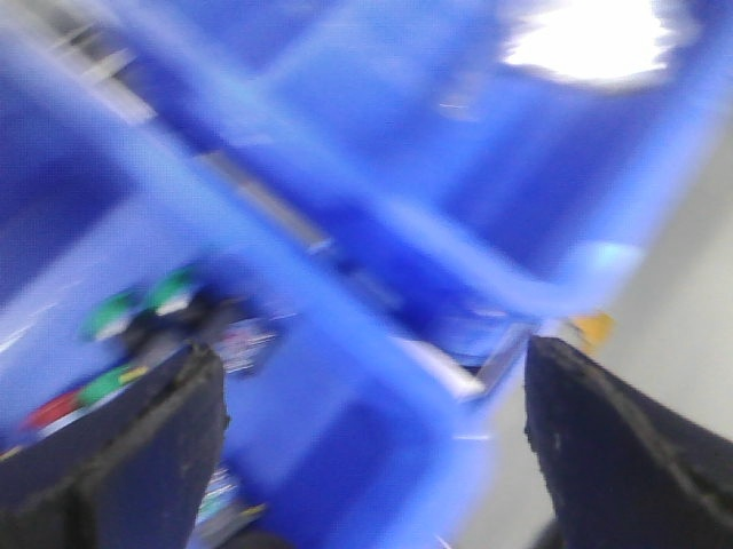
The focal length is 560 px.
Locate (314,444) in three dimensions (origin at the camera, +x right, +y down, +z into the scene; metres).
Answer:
(-0.033, 0.121, 0.355)

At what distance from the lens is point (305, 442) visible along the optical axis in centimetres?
35.5

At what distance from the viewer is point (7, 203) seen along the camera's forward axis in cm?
37.4

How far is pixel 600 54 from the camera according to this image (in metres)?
0.459

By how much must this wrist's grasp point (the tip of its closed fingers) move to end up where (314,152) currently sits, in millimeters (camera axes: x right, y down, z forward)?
(-24, -78, 143)

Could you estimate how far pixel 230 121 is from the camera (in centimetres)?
27.9

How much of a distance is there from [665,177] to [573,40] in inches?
9.36

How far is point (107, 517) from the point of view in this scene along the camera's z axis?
0.070m

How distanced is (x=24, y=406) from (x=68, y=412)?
0.045m

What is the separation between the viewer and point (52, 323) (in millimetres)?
366

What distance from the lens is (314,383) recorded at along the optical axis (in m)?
0.366

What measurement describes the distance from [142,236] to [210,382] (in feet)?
1.016

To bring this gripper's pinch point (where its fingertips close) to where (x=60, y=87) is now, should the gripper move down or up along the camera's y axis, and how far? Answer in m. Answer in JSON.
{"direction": "up", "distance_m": 0.106}

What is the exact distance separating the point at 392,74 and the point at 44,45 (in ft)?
0.844

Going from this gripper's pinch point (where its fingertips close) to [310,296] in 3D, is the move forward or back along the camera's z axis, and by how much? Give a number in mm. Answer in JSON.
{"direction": "forward", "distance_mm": 110}

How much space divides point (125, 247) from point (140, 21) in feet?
0.562

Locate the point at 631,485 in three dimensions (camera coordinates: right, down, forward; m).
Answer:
(0.035, 0.031, 0.075)

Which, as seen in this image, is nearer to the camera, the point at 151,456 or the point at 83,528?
the point at 83,528

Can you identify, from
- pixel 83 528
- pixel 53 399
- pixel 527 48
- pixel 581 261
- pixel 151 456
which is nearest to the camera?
pixel 83 528

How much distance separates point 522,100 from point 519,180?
71 mm

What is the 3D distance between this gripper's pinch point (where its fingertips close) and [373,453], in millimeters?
253

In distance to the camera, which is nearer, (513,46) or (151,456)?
(151,456)

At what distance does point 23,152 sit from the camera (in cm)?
35.7

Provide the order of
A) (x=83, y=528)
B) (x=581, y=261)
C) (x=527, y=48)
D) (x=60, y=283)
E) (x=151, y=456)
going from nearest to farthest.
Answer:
(x=83, y=528)
(x=151, y=456)
(x=581, y=261)
(x=60, y=283)
(x=527, y=48)

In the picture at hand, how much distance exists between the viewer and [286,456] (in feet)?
1.151

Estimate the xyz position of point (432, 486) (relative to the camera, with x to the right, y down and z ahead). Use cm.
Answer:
(2.7, 9.7, 23.5)
